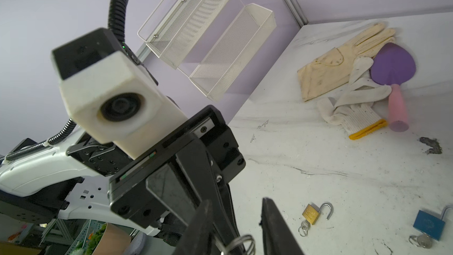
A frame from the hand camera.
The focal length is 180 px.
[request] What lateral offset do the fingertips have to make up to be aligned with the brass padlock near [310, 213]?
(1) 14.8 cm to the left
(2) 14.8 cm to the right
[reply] 2
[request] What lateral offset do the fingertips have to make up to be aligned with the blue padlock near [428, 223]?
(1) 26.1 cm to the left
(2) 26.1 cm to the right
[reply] 2
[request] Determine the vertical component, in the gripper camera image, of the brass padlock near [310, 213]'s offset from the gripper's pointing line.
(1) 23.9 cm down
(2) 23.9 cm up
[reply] 1
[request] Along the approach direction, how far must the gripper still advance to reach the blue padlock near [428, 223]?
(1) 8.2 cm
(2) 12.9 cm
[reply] 1
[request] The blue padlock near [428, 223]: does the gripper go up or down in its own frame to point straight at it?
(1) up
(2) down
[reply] 2
